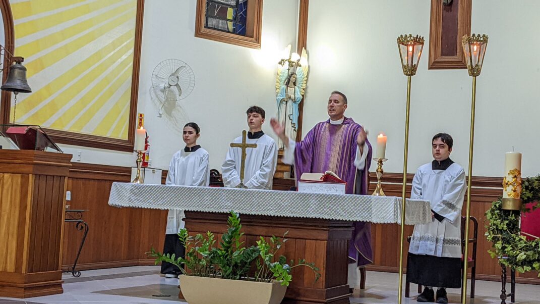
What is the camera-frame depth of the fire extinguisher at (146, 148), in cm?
830.5
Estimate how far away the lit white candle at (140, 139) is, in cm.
569.5
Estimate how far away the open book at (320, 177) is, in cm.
559.8
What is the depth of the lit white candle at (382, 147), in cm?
554.7
